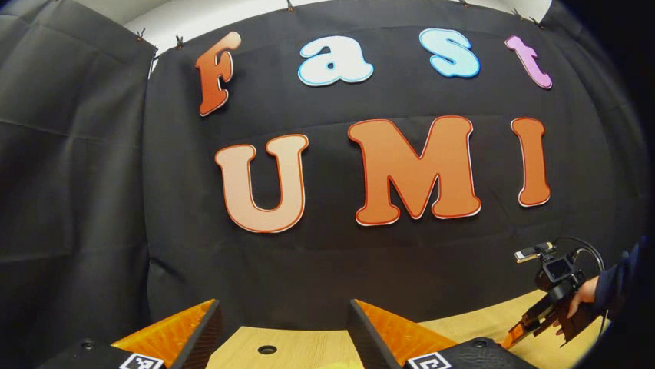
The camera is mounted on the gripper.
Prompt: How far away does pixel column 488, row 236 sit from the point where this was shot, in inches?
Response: 24.8 inches

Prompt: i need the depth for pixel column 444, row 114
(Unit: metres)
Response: 0.672 metres

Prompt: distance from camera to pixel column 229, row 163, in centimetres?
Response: 77.2 centimetres

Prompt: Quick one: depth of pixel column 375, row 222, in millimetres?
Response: 683 millimetres

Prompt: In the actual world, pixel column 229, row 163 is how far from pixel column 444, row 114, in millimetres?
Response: 718 millimetres

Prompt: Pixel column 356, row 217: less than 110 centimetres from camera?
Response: Yep

